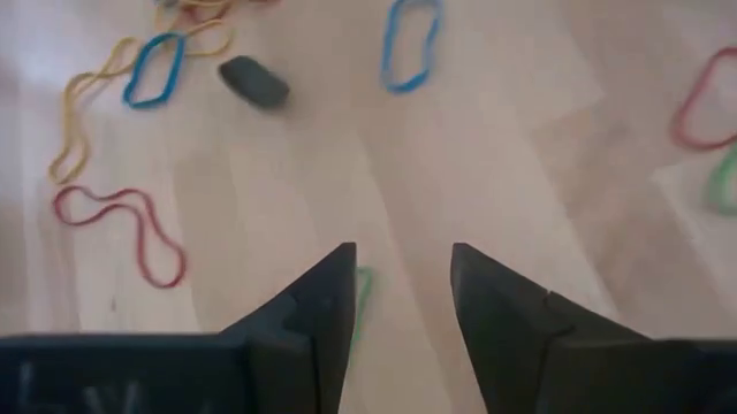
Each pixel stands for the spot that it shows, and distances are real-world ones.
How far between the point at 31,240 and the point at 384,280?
0.933 feet

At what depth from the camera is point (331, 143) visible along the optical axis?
24.7cm

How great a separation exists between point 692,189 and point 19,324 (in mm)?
446

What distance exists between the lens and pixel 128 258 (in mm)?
266

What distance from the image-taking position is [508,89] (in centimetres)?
22.6

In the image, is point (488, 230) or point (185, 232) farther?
point (185, 232)

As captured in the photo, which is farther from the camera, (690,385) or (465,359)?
(465,359)

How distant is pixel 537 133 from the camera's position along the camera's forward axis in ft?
0.708

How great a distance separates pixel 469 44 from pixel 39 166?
1.155 ft

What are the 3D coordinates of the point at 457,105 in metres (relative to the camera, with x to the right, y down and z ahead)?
(0.056, -0.062, 0.231)

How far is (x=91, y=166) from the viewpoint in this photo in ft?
0.966

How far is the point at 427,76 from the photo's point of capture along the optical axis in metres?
0.240

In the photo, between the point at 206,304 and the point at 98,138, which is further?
the point at 98,138

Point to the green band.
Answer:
(363,292)

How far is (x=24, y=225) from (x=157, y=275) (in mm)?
140

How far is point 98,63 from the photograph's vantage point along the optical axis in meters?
0.318

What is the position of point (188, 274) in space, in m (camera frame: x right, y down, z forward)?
(-0.121, 0.046, 0.251)

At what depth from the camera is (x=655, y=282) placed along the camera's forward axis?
0.185 metres
